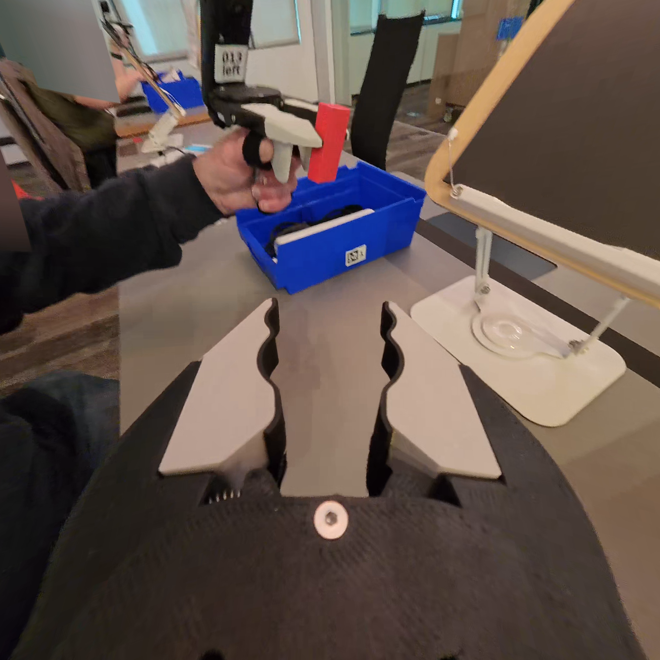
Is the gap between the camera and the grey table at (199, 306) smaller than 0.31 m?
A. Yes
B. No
B
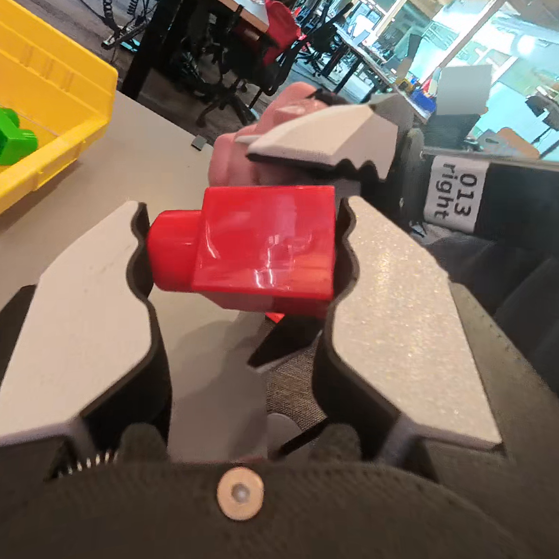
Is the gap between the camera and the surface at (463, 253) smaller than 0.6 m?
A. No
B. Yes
B
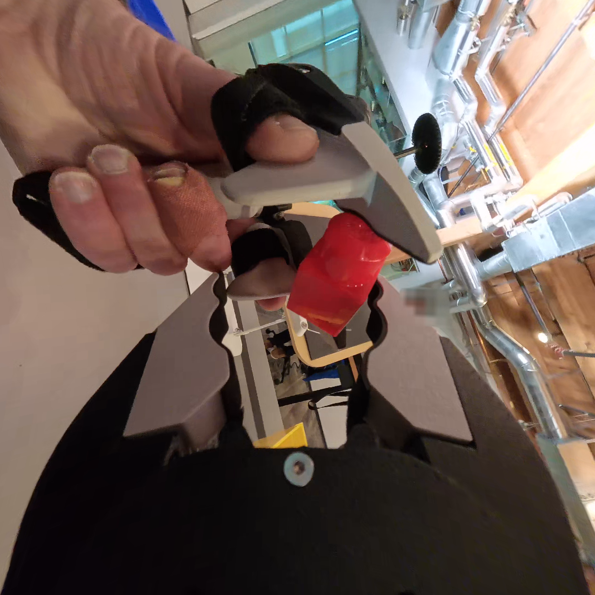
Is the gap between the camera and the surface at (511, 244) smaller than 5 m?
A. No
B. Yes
B
